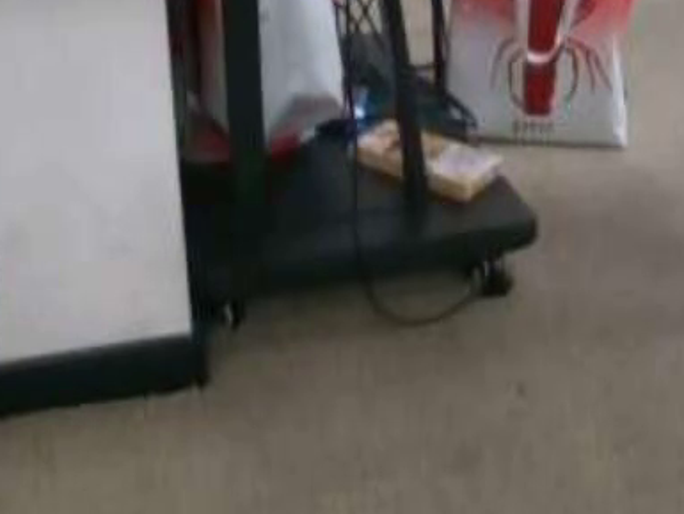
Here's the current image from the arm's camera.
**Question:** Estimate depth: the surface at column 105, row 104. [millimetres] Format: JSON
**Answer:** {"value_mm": 815}

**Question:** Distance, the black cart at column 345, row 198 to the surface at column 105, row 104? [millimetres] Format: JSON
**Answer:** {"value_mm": 366}

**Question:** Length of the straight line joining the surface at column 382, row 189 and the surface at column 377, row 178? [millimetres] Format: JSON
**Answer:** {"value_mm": 21}

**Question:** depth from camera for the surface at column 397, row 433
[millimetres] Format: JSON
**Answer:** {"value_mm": 875}

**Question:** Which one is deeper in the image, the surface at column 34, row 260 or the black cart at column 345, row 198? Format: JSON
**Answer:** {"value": "black cart at column 345, row 198"}

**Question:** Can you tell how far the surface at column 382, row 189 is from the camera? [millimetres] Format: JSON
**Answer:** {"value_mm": 1110}

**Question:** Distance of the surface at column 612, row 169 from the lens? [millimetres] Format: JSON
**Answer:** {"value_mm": 1346}

